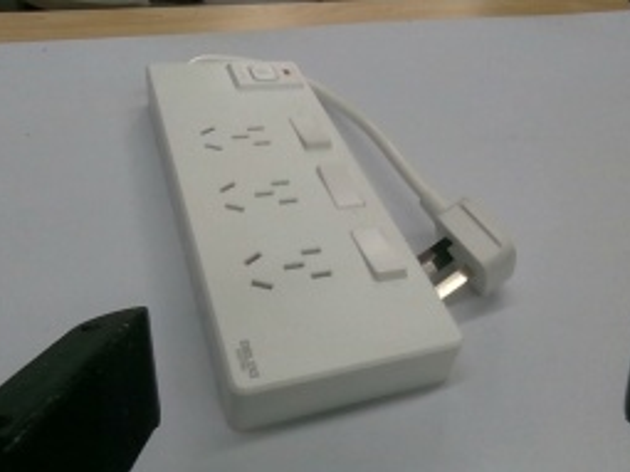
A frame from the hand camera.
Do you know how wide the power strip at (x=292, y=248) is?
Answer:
8.6 centimeters.
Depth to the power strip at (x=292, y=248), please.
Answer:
21.1 centimeters.
